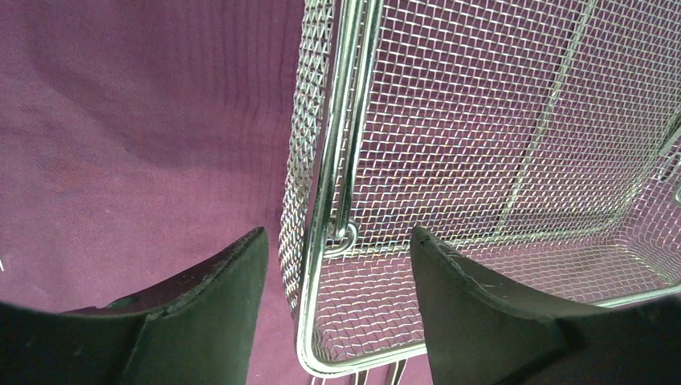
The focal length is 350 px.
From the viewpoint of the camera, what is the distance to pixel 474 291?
80mm

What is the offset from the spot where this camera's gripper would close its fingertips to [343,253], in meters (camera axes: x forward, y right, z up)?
(0.061, 0.002, -0.019)

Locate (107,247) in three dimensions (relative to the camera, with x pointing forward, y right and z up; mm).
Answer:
(160, -110, -25)

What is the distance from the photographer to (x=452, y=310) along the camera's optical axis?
0.092 m

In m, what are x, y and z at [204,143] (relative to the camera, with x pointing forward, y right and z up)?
(0.156, -0.062, 0.023)

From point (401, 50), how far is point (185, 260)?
0.153m

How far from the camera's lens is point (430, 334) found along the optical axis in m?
0.115

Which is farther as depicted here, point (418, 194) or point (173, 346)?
point (418, 194)

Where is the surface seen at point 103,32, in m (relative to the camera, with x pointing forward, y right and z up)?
(0.125, -0.087, 0.059)

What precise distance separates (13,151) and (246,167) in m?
0.088

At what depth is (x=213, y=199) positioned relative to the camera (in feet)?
0.555

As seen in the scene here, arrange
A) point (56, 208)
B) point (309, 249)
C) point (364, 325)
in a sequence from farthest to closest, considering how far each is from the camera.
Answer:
point (364, 325)
point (56, 208)
point (309, 249)

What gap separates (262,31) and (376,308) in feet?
0.494

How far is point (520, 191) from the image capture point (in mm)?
254

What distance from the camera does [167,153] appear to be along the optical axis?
5.98 inches

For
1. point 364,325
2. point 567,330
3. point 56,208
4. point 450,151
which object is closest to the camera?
point 567,330

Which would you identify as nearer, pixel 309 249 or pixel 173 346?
pixel 173 346

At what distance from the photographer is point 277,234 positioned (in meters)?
0.192

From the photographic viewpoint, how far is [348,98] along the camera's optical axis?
0.097m

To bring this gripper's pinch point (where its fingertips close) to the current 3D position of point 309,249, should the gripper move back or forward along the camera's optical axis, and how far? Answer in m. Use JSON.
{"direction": "back", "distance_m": 0.031}

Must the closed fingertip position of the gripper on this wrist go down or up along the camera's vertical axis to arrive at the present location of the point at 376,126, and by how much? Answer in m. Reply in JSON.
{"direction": "up", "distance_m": 0.054}

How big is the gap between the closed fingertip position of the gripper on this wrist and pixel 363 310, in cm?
6.3

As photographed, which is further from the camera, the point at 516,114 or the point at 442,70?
the point at 516,114

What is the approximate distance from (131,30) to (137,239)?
0.092 m

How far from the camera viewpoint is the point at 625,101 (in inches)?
9.86

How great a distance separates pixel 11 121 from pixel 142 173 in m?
0.046

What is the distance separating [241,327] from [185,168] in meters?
0.083
